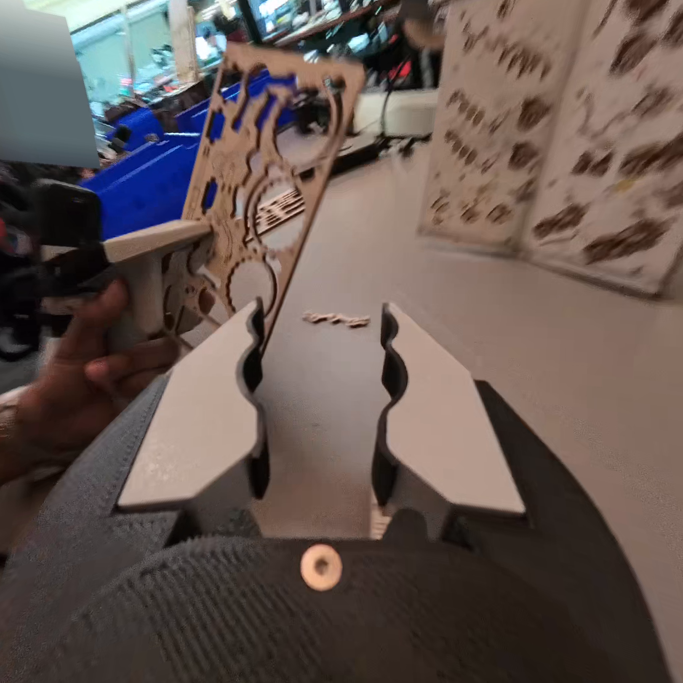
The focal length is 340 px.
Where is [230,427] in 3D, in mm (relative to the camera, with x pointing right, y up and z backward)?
(-26, -19, -76)

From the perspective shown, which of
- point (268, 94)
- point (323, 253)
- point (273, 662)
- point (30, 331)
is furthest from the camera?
point (30, 331)

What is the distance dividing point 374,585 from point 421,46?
1.355ft

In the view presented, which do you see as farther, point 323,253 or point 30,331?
point 30,331

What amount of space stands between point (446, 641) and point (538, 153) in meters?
0.278

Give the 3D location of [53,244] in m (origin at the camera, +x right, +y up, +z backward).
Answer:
(-0.222, 0.074, -0.245)

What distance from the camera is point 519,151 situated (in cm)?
24.1

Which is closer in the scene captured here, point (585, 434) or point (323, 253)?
point (585, 434)

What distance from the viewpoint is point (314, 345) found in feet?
0.904

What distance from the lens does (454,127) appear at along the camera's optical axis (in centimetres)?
26.3

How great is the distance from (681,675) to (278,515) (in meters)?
0.164

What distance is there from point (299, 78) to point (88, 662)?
0.193 meters

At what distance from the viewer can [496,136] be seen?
24.7 cm

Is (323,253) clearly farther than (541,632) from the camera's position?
Yes

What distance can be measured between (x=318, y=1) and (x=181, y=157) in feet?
9.555

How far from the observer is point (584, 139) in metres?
0.213

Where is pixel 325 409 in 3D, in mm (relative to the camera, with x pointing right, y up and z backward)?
(-12, -46, -230)

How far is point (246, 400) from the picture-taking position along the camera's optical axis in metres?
0.083

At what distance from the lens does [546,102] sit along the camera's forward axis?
222 mm

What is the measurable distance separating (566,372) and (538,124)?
164 mm

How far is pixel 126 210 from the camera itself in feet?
1.672

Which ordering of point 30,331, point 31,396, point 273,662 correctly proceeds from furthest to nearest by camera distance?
point 30,331 → point 31,396 → point 273,662

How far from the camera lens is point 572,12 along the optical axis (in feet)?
0.655
